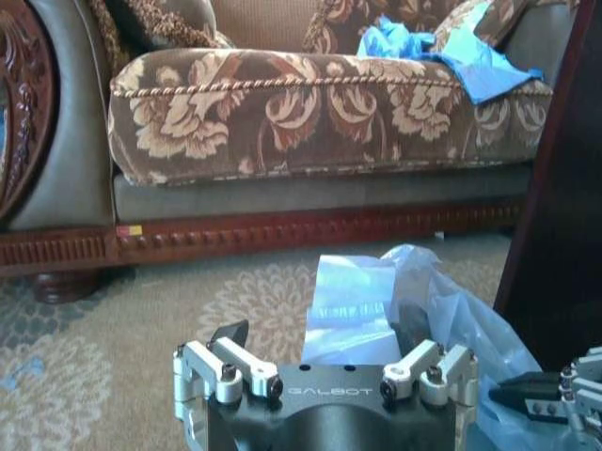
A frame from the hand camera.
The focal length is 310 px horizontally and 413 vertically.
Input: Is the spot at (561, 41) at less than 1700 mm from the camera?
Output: yes
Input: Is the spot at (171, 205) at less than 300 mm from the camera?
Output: no
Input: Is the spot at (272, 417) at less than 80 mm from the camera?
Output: no
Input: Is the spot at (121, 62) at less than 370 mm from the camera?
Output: no
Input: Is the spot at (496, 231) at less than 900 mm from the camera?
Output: no
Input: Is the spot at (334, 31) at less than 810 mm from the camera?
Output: no
